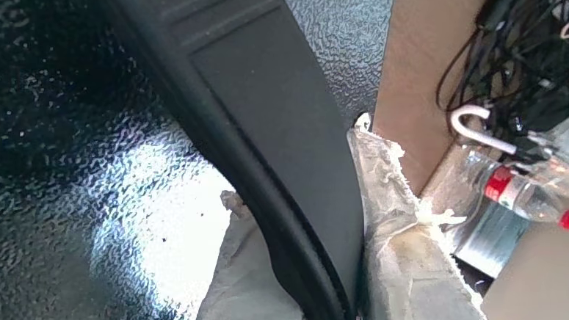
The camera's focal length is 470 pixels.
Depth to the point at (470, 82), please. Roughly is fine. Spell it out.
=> Seventy-seven centimetres
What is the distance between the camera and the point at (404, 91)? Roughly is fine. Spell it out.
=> Seventy centimetres
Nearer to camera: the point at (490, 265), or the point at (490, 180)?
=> The point at (490, 180)
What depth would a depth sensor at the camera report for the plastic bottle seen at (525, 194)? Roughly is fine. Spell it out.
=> Eighty-two centimetres
